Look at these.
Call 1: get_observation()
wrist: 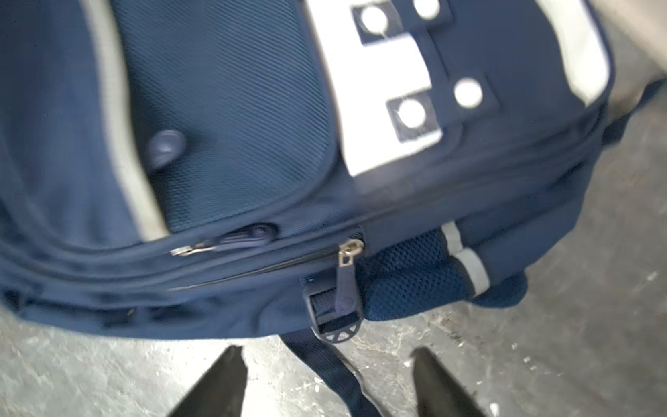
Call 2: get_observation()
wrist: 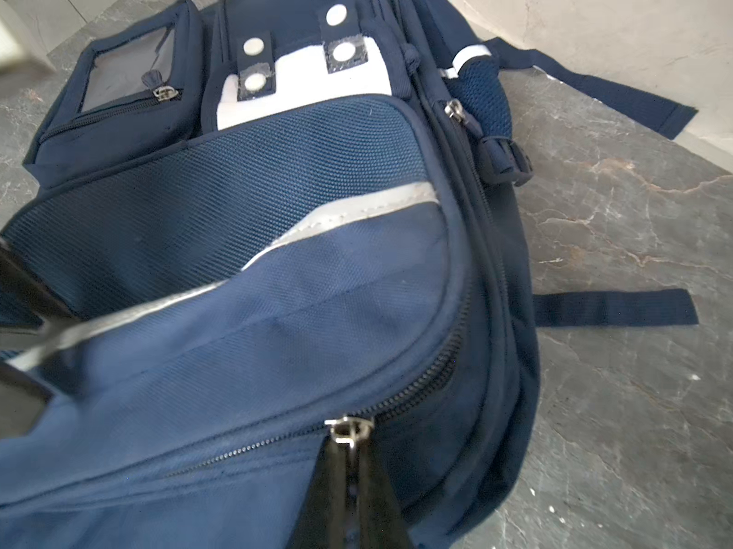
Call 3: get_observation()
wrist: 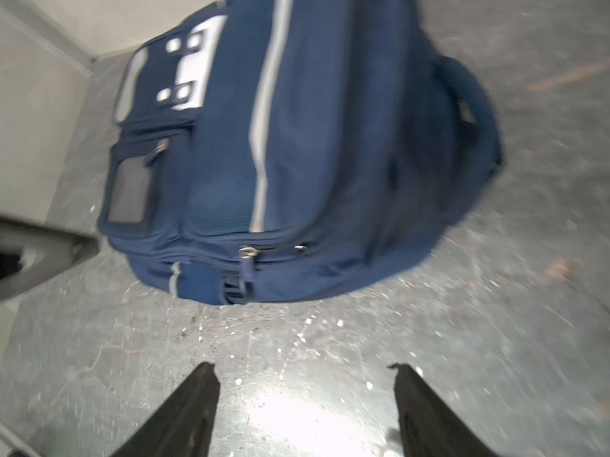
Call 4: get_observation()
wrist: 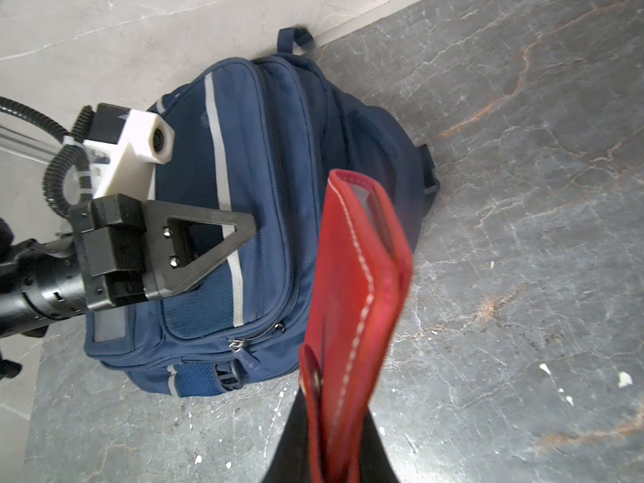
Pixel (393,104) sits 31 cm from the camera.
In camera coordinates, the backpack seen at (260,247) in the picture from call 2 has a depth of 14 cm.
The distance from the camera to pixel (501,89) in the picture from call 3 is 27 cm.
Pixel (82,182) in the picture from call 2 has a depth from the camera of 16 cm.
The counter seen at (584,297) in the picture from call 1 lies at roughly 24 cm from the camera.
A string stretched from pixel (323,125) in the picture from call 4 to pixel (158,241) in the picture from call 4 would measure 16 cm.
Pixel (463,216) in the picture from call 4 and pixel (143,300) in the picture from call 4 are 28 cm apart.
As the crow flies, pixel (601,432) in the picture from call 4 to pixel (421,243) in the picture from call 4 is 19 cm.
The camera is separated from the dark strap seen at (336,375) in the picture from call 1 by 23 cm.
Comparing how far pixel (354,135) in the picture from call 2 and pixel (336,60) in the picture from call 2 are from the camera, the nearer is pixel (354,135) in the picture from call 2.
